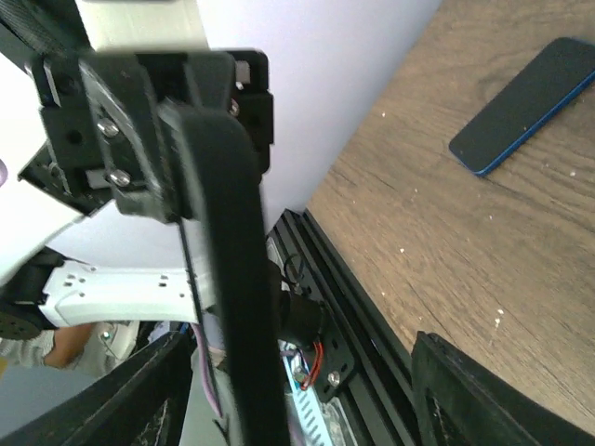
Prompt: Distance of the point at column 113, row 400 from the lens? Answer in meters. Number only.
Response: 0.058

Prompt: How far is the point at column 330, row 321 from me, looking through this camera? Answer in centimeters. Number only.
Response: 46.0

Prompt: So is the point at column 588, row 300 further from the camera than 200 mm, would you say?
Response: Yes

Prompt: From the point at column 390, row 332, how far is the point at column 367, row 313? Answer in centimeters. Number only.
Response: 4.7

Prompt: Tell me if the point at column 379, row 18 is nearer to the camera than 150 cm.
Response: Yes

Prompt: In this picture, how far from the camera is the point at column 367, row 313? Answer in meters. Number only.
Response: 0.433

